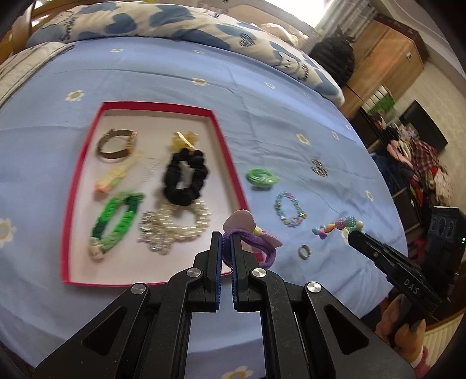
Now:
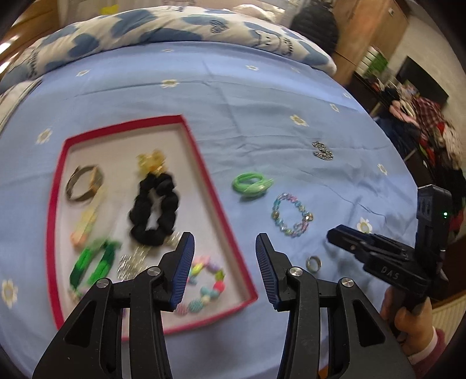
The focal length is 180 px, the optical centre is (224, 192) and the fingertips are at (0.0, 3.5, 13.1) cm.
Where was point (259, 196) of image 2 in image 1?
[266, 189]
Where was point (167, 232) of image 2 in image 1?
[195, 194]
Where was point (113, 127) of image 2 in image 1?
[149, 105]
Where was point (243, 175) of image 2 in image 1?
[256, 169]
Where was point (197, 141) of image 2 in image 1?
[223, 135]
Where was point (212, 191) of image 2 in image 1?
[233, 175]
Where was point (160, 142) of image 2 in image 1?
[190, 128]
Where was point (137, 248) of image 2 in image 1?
[164, 206]
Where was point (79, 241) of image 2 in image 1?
[103, 189]
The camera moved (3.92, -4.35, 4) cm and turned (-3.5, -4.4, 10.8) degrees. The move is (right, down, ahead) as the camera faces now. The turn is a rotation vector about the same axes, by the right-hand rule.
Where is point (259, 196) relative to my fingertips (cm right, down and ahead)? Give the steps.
Same point in image 1: (266, 189)
Lens distortion: small
Without the rotation = (266, 189) rotated by (3.5, 4.4, -10.8) degrees = (279, 169)
Parallax in y = 169 - 196 = -27 px
Pixels from centre = 169 - 192 = -23 px
Depth = (focal length × move down - pixels from centre × move ahead) / parallax = (180 × (-4.35) - (-23) × 4) / (-27) = (-783 - (-92)) / (-27) = -691 / (-27) = 25.6 cm
Right of the camera = (x - centre x) × depth / focal length = (259 - 224) × 25.6 / 180 = 5.0 cm
Down from the camera = (y - centre y) × depth / focal length = (196 - 192) × 25.6 / 180 = 0.6 cm
From the fingertips = (right, down, depth) - fingertips = (5.0, 0.6, 25.6) - (0.0, 3.5, 13.1) = (5.0, -2.9, 12.5) cm
Is that point where the fingertips would close? no
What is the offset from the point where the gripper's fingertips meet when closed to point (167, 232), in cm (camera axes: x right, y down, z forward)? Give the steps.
Same point in image 1: (195, 194)
Lens distortion: small
Without the rotation = (195, 194) rotated by (3.5, 4.4, -10.8) degrees = (209, 187)
Parallax in y = 187 - 232 = -45 px
Pixels from centre = 187 - 192 = -5 px
Depth = (focal length × move down - pixels from centre × move ahead) / parallax = (180 × (-4.35) - (-5) × 4) / (-45) = (-783 - (-20)) / (-45) = -763 / (-45) = 17.0 cm
Right of the camera ≈ -5.7 cm
Down from the camera ≈ 4.0 cm
From the fingertips = (right, down, depth) - fingertips = (-5.7, 4.0, 17.0) - (0.0, 3.5, 13.1) = (-5.7, 0.5, 3.9) cm
Is that point where the fingertips would close? no
